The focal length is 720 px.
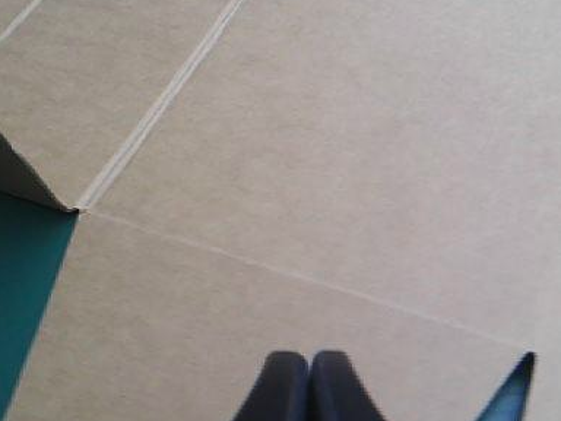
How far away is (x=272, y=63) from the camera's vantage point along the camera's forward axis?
0.337 m

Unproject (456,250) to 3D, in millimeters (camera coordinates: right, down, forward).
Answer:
(66, 15, 268)

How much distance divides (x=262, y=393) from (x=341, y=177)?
19.8cm

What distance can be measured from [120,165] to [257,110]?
2.53 inches

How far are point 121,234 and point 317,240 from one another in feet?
0.249

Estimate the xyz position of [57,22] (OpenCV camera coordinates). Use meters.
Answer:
(-0.111, -0.094, 0.365)

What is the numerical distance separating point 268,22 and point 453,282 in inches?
6.53

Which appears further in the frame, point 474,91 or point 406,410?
point 474,91

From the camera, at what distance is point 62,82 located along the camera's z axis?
0.339 metres

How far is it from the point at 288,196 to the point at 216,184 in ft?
0.100

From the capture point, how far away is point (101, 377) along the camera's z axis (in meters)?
0.247

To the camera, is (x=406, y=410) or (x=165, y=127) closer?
(x=406, y=410)

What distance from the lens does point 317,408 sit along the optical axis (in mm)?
98

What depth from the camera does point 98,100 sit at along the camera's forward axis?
329 millimetres

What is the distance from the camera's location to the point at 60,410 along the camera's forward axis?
24.2 centimetres

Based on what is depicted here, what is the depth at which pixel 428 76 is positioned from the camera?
0.324 m

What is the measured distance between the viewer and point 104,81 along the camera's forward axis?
338 mm

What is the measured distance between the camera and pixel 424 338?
248mm

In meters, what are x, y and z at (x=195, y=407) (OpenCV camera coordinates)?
(-0.028, 0.065, 0.240)

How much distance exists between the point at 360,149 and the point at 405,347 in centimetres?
9.1
